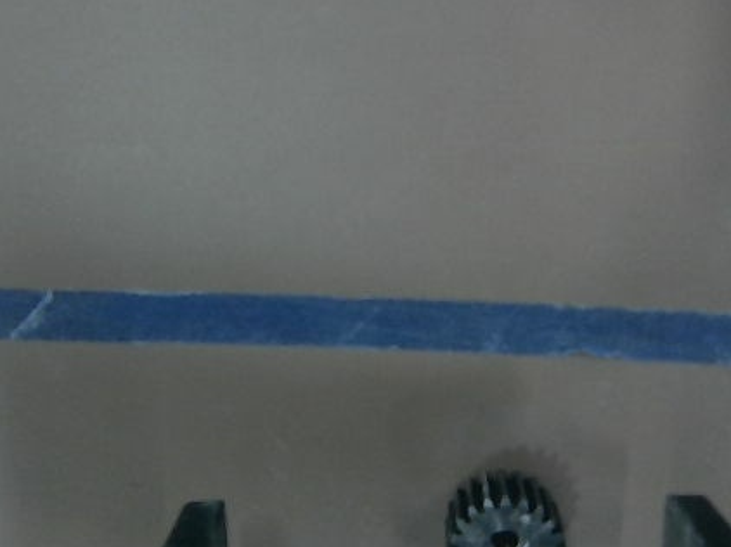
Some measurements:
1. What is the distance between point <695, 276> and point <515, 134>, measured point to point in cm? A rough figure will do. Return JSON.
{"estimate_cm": 4}
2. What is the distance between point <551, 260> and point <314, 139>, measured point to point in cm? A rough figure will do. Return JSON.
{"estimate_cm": 5}
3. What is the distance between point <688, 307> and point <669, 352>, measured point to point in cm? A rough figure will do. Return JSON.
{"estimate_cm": 1}
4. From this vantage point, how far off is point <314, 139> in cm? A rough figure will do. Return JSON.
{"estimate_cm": 14}
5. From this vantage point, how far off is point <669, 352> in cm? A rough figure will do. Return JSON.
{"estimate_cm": 15}
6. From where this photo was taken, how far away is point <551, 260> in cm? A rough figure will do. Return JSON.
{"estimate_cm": 14}
